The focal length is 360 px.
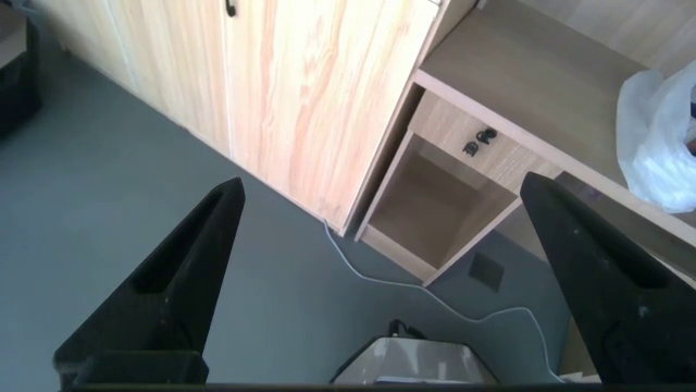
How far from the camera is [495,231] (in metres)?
1.380

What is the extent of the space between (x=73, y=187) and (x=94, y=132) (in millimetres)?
236

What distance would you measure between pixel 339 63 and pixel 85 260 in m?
0.905

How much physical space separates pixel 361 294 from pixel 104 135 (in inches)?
41.12

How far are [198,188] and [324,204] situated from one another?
0.449 meters

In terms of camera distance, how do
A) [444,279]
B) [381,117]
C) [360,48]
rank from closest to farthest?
[360,48]
[381,117]
[444,279]

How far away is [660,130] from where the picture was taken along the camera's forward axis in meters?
0.572

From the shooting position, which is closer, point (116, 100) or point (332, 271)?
point (332, 271)

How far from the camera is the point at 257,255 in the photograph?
1.135 m

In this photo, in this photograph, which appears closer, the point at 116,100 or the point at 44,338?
the point at 44,338

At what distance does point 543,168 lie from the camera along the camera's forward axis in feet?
2.192

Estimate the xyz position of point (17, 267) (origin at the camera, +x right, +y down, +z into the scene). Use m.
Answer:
(-0.889, 0.175, 0.974)

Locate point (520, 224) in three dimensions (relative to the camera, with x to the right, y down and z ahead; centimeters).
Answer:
(63.8, 8.0, 129.5)

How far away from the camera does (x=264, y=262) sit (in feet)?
3.697

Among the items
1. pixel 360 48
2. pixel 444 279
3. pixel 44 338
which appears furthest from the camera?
pixel 444 279

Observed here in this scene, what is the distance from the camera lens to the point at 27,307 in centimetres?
92.9

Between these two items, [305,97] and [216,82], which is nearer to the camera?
[305,97]

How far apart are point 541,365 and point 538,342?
7.1cm

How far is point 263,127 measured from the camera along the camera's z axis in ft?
3.284

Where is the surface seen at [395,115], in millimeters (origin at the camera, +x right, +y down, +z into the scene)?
(106, -183, 755)

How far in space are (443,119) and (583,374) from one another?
2.971ft

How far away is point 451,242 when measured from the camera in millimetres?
1155

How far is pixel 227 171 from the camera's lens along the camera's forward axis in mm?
1266
